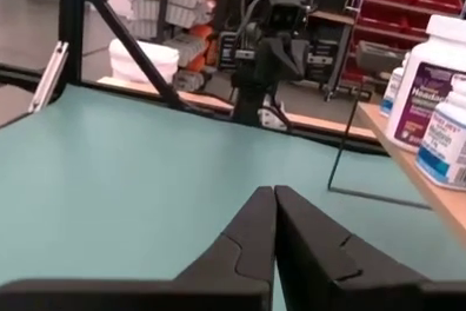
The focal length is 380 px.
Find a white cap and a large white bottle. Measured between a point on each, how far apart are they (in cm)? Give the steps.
White cap: at (461, 31), depth ~ 35.1 cm
Large white bottle: at (443, 63), depth ~ 35.4 cm
Offset in the image plane ~ 3.3 cm
Depth offset = 35.4 - 35.1 = 0.3 cm
Straight-line distance = sqrt(offset in the image plane**2 + depth offset**2) = sqrt(3.3**2 + 0.3**2) = 3.3 cm
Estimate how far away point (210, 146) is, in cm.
65.2
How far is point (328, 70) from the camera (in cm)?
59.1
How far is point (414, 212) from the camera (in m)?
0.573
